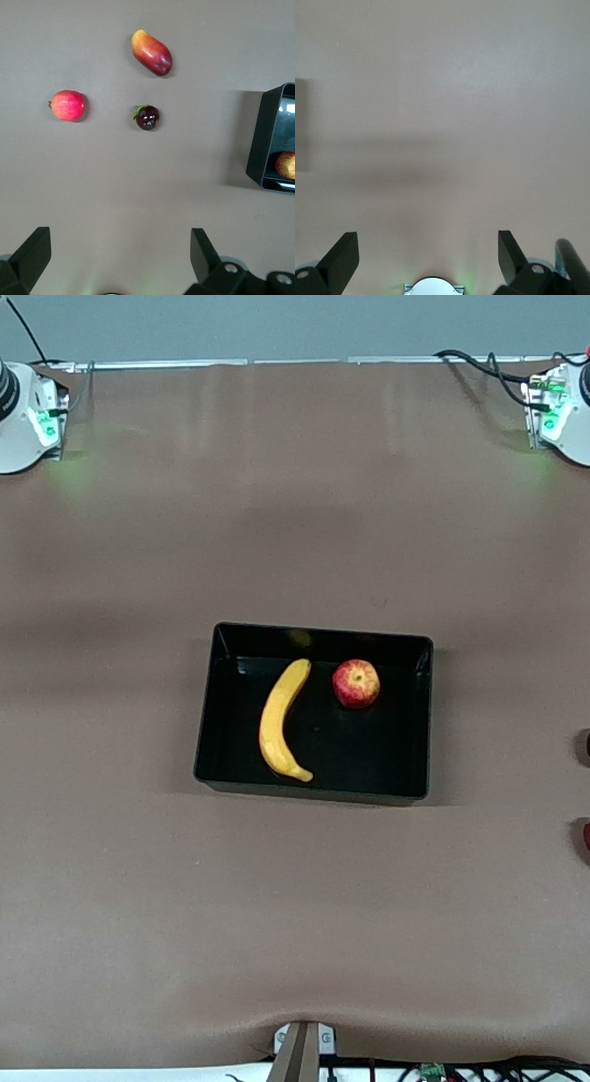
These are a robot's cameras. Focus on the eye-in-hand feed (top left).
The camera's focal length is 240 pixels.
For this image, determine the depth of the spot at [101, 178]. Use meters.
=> Estimated at 0.64 meters.
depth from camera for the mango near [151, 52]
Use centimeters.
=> About 55 centimeters.
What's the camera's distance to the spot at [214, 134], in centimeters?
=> Its depth is about 63 centimeters.
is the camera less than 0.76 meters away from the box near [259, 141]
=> yes
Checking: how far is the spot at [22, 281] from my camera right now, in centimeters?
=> About 11 centimeters.
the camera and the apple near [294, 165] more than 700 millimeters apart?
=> no
